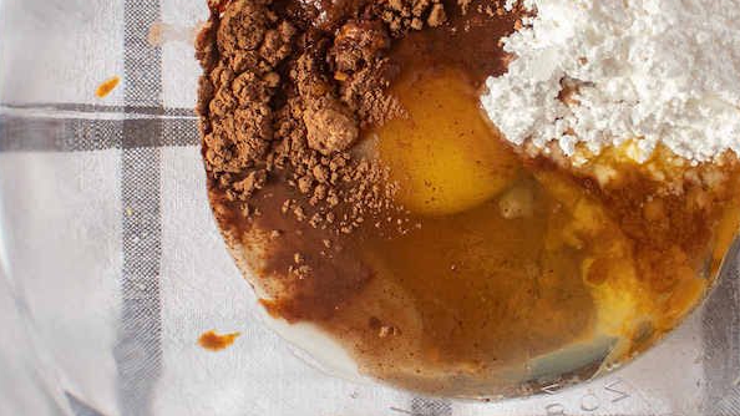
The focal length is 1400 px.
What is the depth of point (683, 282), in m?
0.33
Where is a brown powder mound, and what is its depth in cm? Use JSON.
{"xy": [324, 34], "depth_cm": 32.0}
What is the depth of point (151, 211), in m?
0.33
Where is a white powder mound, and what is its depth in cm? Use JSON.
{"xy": [639, 39], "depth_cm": 30.2}
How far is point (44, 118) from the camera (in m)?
0.32
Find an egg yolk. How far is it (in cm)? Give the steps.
Pixel: (444, 146)
Endpoints: (414, 72), (467, 207)
Size in pixels = √((467 - 414)² + (207 - 72)²) = 145 px
Real size ≈ 3.3 cm
Distance = focal length · real size / size in pixels = 1400 · 3.3 / 145 = 31.9 cm
